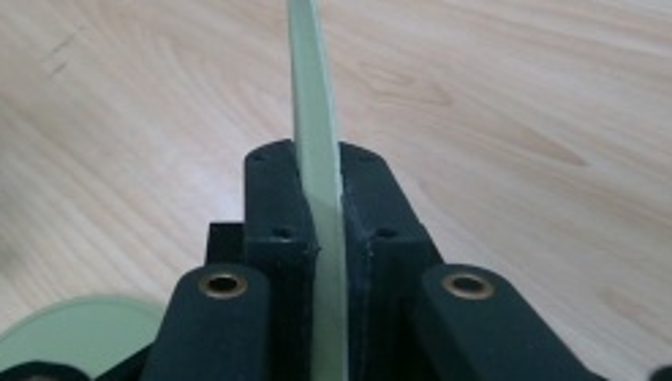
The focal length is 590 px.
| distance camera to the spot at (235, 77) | 14.2 inches |
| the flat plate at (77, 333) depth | 11.1 inches |
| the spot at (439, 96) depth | 12.9 inches |
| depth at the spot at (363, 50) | 13.9 inches |
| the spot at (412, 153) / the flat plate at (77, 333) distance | 7.5 inches |
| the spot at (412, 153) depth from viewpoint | 12.3 inches |
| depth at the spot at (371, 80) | 13.4 inches |
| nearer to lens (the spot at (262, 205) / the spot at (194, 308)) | the spot at (194, 308) |
